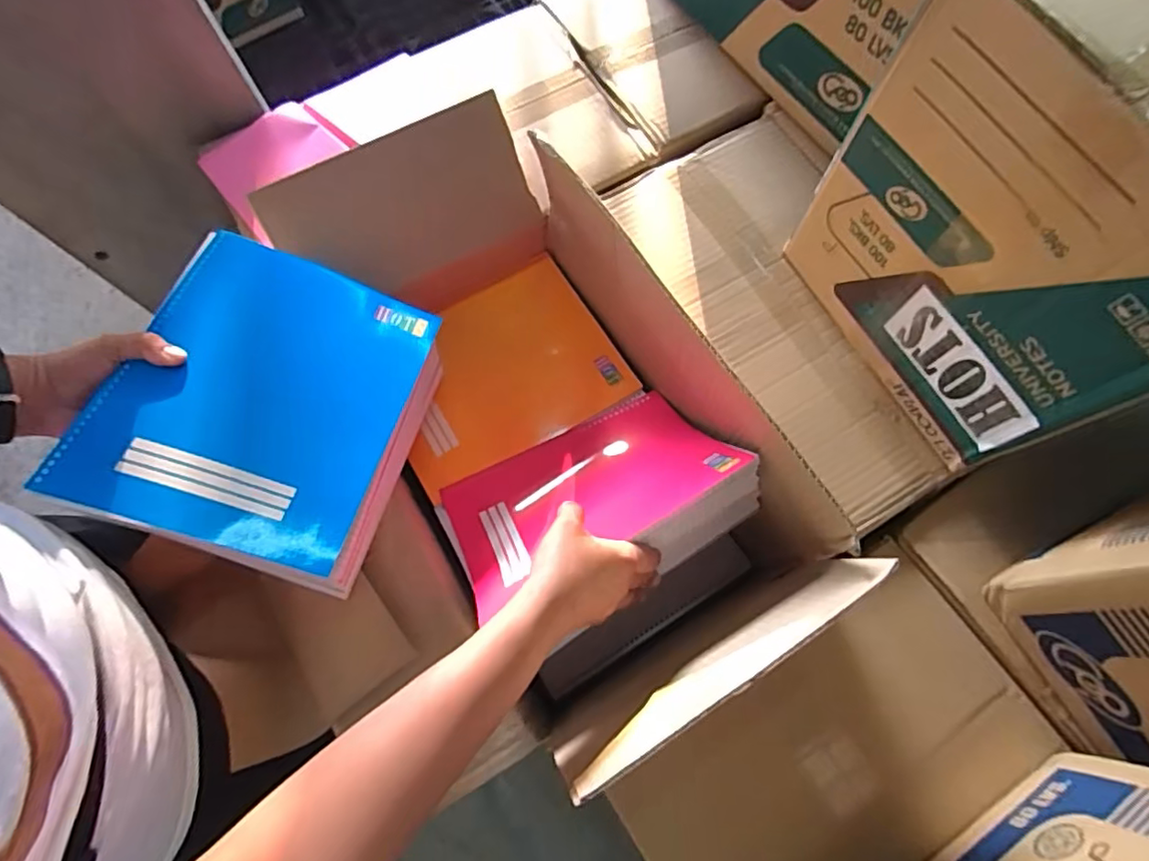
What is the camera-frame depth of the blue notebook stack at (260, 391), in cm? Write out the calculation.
Edge pixels: (91, 396), (381, 520)
Physical size across the view: about 25.5 cm
Size in the image = sqrt((381 - 91)^2 + (520 - 396)^2) = 315 px
Focal length: about 590 px
Depth = focal length * physical size / size in the image = 590 * 25.5 / 315 = 47.8 cm
